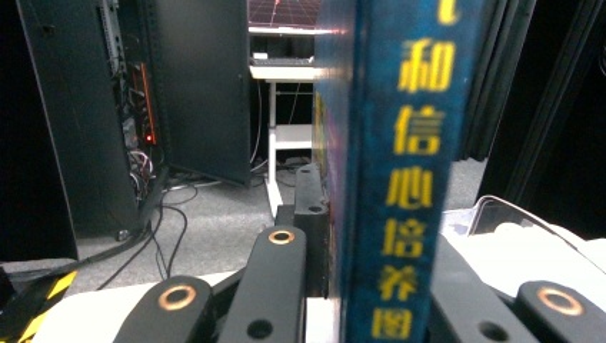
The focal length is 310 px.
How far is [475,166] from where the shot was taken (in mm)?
2450

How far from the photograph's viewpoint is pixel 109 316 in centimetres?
34.1

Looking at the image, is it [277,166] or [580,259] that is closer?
[580,259]

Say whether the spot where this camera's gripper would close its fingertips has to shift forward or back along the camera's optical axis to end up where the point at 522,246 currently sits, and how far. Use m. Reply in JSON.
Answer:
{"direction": "forward", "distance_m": 0.177}

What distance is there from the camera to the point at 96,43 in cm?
106.4

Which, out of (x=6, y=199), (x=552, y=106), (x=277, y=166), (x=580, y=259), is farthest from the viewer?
(x=277, y=166)

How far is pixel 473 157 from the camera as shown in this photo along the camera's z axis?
8.428 ft

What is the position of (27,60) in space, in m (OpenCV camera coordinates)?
(-0.774, -0.313, 0.866)

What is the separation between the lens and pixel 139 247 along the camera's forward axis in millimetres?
1399

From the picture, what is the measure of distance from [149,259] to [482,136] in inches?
98.28

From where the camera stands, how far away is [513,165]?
1.392 m

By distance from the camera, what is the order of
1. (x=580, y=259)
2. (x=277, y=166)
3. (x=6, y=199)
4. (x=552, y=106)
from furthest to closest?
(x=277, y=166), (x=552, y=106), (x=6, y=199), (x=580, y=259)

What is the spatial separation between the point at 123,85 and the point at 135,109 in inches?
5.45

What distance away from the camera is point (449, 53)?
1.45 inches

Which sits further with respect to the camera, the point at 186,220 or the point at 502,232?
the point at 186,220

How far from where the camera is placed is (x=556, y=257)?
0.862ft

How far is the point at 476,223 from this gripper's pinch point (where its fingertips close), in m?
0.277

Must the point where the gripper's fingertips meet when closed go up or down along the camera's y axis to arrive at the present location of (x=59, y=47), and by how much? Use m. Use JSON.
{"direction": "up", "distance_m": 0.424}

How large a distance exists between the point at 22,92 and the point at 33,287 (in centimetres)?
69.9

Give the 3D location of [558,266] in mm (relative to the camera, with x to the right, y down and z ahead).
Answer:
(216, 80, 261)

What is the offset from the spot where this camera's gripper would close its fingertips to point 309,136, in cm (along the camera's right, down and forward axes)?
(2.5, -21.8, 172.7)

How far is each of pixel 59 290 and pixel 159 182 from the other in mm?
695

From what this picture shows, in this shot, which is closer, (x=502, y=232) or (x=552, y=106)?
(x=502, y=232)

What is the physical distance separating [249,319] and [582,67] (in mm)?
1596

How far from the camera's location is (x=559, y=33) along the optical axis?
115.2 centimetres

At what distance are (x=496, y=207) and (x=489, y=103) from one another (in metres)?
2.472

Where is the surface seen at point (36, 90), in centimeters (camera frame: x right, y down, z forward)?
(-78.2, -23.8, 90.1)
